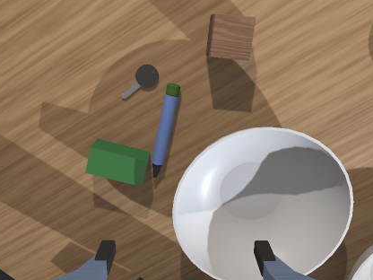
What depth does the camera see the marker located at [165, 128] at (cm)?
~37.7 cm
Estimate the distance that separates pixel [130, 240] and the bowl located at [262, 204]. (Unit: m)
~0.177 m
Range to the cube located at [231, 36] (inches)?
~12.8 in
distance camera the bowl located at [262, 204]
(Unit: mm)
~422 mm
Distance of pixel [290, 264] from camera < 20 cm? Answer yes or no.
no
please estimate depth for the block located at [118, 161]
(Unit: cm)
~36.9 cm
